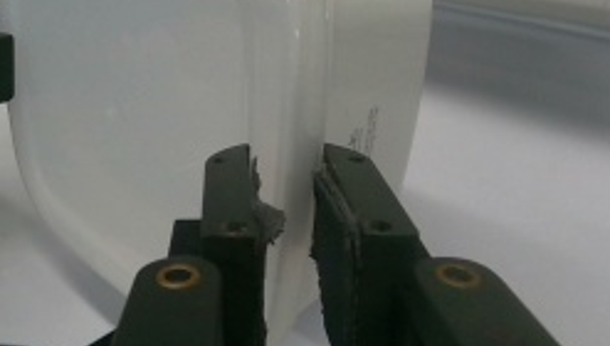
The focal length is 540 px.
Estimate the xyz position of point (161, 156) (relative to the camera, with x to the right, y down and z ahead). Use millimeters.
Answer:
(-42, -5, 153)

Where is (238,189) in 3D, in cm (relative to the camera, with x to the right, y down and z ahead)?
(-1.1, 0.3, 8.9)

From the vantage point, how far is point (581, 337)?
163 millimetres

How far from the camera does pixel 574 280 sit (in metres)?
0.17

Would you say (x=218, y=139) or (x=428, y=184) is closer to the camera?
(x=218, y=139)

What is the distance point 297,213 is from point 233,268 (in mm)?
35

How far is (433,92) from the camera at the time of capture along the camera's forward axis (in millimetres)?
224

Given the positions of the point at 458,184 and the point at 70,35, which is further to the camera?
the point at 458,184

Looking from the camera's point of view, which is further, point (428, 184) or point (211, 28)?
point (428, 184)

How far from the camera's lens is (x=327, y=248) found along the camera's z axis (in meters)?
0.09

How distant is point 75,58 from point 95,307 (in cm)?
10.2

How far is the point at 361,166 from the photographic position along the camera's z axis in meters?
0.10

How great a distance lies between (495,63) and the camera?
0.22 metres

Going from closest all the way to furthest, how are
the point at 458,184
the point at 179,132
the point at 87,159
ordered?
the point at 179,132 → the point at 87,159 → the point at 458,184

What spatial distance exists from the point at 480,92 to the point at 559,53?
34 mm

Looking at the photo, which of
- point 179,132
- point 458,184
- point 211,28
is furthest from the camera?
point 458,184

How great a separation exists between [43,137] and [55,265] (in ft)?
0.23

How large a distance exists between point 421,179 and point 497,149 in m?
0.03

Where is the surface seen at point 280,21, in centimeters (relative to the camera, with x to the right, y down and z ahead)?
(-0.5, -2.7, 9.5)

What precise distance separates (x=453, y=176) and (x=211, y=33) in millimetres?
116

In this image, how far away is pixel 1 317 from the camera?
214 mm

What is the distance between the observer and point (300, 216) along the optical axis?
0.354 ft

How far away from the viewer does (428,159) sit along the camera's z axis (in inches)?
8.15
